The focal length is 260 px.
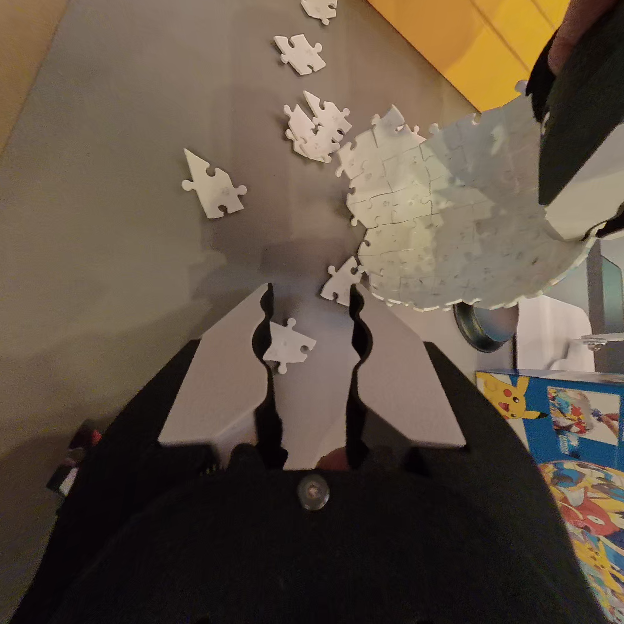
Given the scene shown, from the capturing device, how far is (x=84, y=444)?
0.119 meters

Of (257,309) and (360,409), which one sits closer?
(360,409)

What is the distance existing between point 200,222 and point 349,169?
103 millimetres

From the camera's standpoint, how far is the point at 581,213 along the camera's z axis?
0.340 ft

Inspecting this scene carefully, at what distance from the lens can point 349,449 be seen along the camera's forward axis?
0.178 metres

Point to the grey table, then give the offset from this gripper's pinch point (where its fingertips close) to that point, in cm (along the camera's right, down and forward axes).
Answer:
(101, 169), offset (-11.0, -6.0, -1.6)

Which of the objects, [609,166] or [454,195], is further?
[454,195]

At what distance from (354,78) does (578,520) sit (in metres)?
0.368

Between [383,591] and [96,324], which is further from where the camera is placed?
[96,324]

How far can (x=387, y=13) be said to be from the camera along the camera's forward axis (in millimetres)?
238

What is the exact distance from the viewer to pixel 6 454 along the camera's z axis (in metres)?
0.111

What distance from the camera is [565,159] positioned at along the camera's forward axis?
0.081 metres

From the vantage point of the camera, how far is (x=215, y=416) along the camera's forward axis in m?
0.067

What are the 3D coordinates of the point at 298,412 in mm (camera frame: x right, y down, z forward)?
(-9, 65, 169)

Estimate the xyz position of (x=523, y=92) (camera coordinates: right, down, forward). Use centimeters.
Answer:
(11.2, -11.6, 13.8)

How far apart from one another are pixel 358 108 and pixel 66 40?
188mm

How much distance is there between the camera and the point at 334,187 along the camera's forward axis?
199mm

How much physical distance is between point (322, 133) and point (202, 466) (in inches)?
8.67
